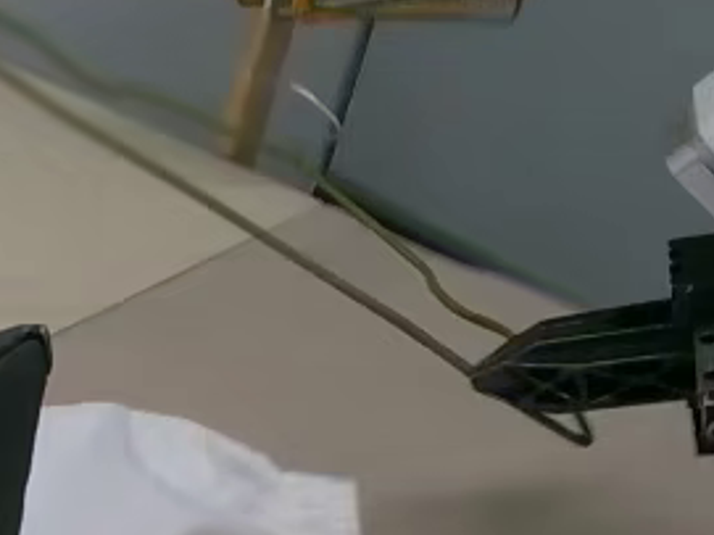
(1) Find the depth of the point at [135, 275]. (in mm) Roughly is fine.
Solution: Approx. 528mm
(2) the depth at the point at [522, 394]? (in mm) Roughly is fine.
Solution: Approx. 361mm
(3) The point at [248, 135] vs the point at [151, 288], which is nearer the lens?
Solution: The point at [151, 288]
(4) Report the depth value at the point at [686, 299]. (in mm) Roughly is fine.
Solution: Approx. 317mm
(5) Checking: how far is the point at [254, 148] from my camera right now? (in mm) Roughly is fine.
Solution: Approx. 740mm
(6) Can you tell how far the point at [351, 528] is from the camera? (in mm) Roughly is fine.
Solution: Approx. 351mm
